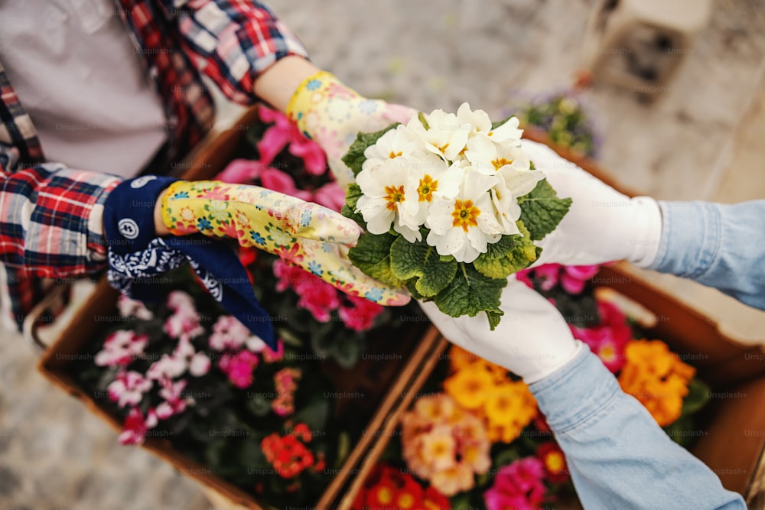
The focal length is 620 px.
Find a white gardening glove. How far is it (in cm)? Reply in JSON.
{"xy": [515, 333], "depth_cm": 49.0}
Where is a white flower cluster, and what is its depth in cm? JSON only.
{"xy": [447, 181], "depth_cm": 39.2}
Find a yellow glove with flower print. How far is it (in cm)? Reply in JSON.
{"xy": [275, 231], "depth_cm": 44.6}
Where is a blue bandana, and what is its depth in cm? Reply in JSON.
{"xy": [172, 253], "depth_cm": 48.6}
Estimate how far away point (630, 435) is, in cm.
46.7
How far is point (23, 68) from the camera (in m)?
0.545
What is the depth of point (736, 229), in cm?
50.8
